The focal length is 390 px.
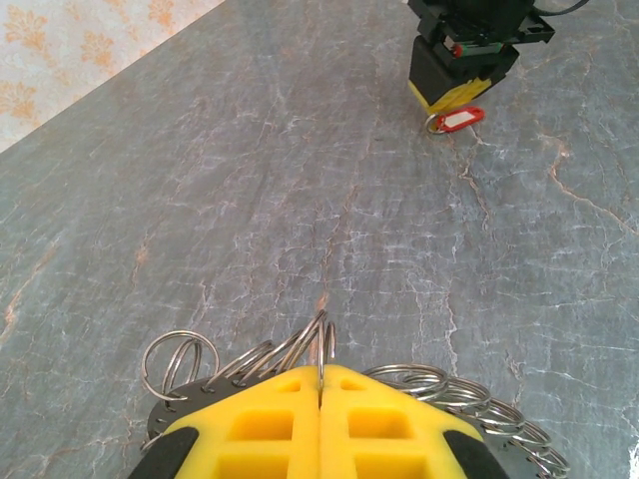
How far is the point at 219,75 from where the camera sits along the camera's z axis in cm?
53.9

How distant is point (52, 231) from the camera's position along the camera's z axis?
38.2 cm

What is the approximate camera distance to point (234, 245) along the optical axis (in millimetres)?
321

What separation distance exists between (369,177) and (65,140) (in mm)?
409

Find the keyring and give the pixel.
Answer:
[318, 344]

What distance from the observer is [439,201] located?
30.9cm

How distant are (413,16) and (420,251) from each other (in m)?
0.417

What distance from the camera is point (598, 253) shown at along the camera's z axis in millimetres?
252

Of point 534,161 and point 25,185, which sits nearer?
point 534,161

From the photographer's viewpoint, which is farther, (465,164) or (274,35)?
(274,35)

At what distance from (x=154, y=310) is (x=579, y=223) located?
1.023 feet

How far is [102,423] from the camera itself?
0.243m

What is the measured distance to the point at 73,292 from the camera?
321 millimetres

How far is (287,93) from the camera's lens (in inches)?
18.43

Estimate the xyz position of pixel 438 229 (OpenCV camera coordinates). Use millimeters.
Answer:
(92, -8, 291)

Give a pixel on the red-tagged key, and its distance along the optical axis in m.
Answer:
[461,119], 0.355 m

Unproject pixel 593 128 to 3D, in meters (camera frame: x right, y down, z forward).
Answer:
(0.236, -0.095, 0.329)

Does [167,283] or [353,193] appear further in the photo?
[353,193]

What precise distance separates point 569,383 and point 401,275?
11.2 centimetres
